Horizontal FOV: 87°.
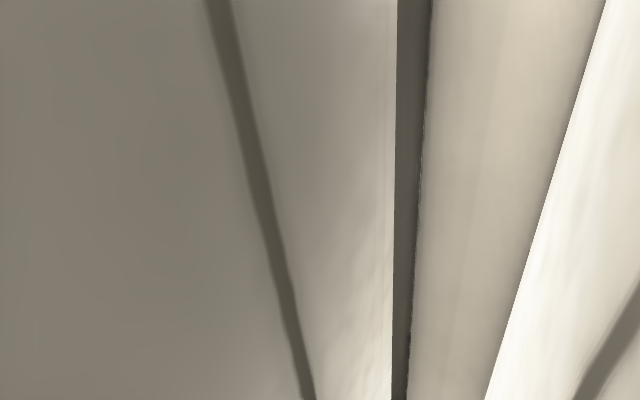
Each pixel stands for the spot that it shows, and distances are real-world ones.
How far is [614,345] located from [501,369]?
34.2cm

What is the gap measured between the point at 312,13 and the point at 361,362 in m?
0.293

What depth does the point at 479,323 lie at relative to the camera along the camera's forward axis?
1.481ft

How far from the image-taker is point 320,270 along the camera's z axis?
0.201m

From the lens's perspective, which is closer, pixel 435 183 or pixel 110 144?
pixel 110 144

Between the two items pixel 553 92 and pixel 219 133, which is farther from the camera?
pixel 553 92

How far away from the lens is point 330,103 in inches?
6.78

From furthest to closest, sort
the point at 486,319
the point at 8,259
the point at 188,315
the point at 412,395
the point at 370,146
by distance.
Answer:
the point at 412,395
the point at 486,319
the point at 370,146
the point at 188,315
the point at 8,259

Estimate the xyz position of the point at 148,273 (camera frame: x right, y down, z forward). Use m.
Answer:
(-0.050, 0.021, 0.099)

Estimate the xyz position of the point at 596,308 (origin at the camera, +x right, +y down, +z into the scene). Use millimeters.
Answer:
(95, 37, 116)

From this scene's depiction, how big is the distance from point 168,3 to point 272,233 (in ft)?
0.302

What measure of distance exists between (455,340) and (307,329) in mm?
377

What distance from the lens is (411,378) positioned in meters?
0.599

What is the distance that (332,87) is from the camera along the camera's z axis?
0.171 m

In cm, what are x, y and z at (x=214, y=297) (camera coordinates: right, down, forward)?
(-3.9, 3.6, 12.6)

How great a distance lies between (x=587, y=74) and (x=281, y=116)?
241 millimetres

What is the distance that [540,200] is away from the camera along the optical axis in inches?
12.96

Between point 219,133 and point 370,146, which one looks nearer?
point 219,133

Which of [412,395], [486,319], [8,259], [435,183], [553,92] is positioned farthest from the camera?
[412,395]

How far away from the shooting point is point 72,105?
0.074m

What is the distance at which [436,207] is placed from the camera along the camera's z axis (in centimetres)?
39.2

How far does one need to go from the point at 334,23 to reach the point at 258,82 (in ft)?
0.205

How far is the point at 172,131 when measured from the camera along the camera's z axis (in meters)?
0.097
